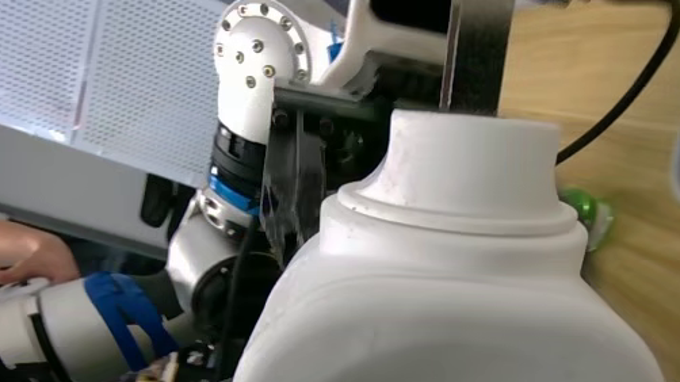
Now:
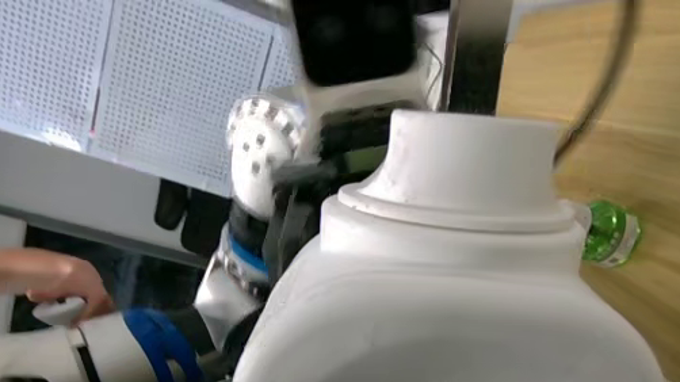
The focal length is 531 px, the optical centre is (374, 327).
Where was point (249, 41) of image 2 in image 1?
hidden
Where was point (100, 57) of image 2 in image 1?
[87, 49]
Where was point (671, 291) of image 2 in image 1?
[639, 277]
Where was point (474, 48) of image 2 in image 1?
on the gripper
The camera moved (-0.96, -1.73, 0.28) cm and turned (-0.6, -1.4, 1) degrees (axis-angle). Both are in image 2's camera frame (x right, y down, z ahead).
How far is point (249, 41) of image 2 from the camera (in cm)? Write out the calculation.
Same point in image 1: hidden, so can't triangulate
Estimated depth ≈ 120.3 cm
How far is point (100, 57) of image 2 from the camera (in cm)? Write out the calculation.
Same point in image 1: (87, 49)
Lens distortion: too large to triangulate
Estimated depth ≈ 114.2 cm
